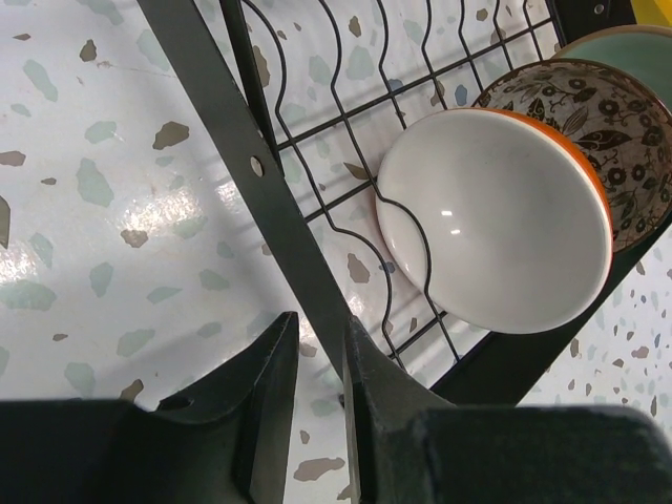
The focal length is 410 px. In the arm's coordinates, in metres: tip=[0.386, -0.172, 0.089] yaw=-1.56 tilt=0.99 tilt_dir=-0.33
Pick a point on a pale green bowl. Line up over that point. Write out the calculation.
Pale green bowl: pixel (635, 49)
Going straight down, the gripper lands at: (260, 309)
Error right in the picture ≈ 0.188 m
Error up in the picture ≈ 0.146 m
Picture right, in the arm's axes = (cos(yaw), sin(yaw)) = (cos(-1.56), sin(-1.56)) = (0.011, -1.000)
Picture up, in the arm's axes = (-sin(yaw), cos(yaw)) = (1.000, 0.011)
Move = error right * picture right + error up * picture up = 0.188 * (0.011, -1.000) + 0.146 * (1.000, 0.011) = (0.148, -0.186) m
Target = tip + move = (0.386, -0.172) + (0.148, -0.186) = (0.534, -0.358) m
Length of the move = sqrt(0.148^2 + (-0.186)^2) = 0.238 m
Lined up before moving (within 0.02 m)? 0.238 >= 0.02, so no
